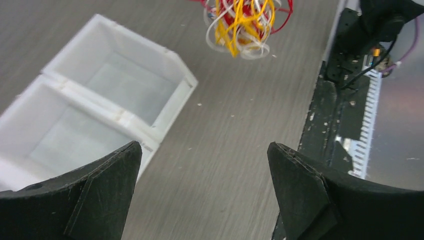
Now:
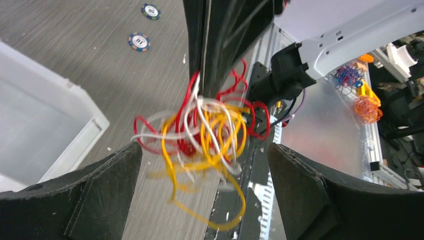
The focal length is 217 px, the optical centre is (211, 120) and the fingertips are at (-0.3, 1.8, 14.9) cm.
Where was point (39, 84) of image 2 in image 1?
[148, 53]
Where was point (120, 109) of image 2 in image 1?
[206, 71]
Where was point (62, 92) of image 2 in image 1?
[162, 58]
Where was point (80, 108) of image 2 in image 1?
[174, 70]
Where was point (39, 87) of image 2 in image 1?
[148, 57]
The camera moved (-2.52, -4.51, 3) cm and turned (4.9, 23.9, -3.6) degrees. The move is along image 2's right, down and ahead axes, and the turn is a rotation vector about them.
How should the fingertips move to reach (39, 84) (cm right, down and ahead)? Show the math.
Same point in image 1: (148, 53)
Lens distortion: small
Corrected for the turn = (148, 53) rotated by (-4.9, -23.9, 3.6) degrees = (38, 52)
Shift in y = 52 − 84 = -32 px
Pixels from centre = 52 − 120 = -68 px
Depth = (focal length × move down − pixels from centre × move ahead) ÷ shift = (217 × (-4.51) − (-68) × 3) ÷ (-32) = (-978.67 − (-204)) ÷ (-32) = -774.67 ÷ (-32) = 24.2 cm
Right of the camera ≈ -19.5 cm
Down from the camera ≈ -4.1 cm
Offset = (right, down, depth) − fingertips = (-19.5, -4.1, 24.2) − (-0.3, 1.8, 14.9) = (-19.2, -5.9, 9.3) cm
Is that point where the fingertips would close? no
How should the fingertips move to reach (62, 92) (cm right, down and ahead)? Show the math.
Same point in image 1: (162, 58)
Lens distortion: small
Corrected for the turn = (162, 58) rotated by (-4.9, -23.9, 3.6) degrees = (57, 61)
Shift in y = 61 − 92 = -31 px
Pixels from centre = 61 − 120 = -59 px
Depth = (focal length × move down − pixels from centre × move ahead) ÷ shift = (217 × (-4.51) − (-59) × 3) ÷ (-31) = (-978.67 − (-177)) ÷ (-31) = -801.67 ÷ (-31) = 25.9 cm
Right of the camera ≈ -18.0 cm
Down from the camera ≈ -3.4 cm
Offset = (right, down, depth) − fingertips = (-18.0, -3.4, 25.9) − (-0.3, 1.8, 14.9) = (-17.7, -5.2, 11.0) cm
Is that point where the fingertips would close? no
